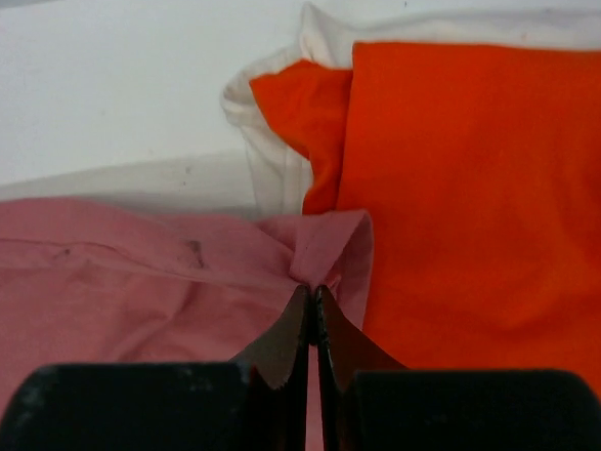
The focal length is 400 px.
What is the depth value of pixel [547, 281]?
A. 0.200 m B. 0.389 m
A
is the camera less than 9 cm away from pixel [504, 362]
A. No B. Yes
A
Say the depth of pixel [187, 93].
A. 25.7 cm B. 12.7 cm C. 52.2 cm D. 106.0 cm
A
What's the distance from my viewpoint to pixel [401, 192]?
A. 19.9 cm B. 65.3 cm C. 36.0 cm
A
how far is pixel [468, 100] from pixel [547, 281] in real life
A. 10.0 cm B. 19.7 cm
A
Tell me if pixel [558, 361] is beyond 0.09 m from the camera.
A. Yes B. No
A
